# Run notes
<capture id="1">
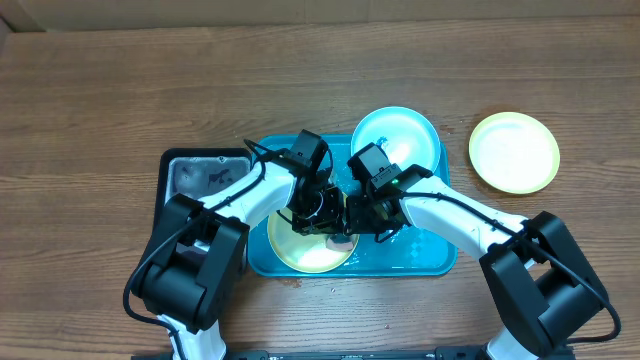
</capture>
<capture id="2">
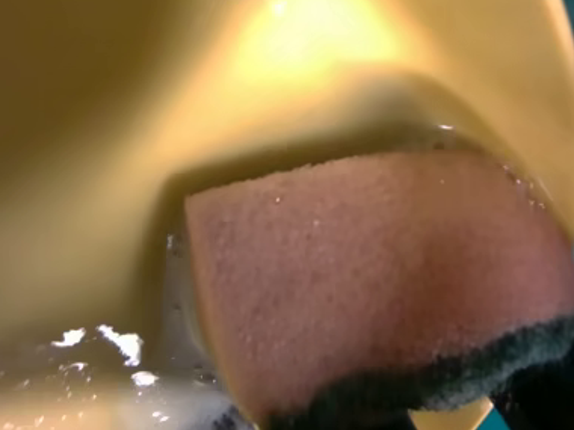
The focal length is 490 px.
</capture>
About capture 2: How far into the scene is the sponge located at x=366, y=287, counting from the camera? ~73 mm
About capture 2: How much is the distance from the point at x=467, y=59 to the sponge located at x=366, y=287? ~38 mm
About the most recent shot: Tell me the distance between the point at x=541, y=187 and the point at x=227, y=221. ~56 mm
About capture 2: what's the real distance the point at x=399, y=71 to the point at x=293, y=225 ~29 mm
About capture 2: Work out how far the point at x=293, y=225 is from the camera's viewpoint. ~75 mm
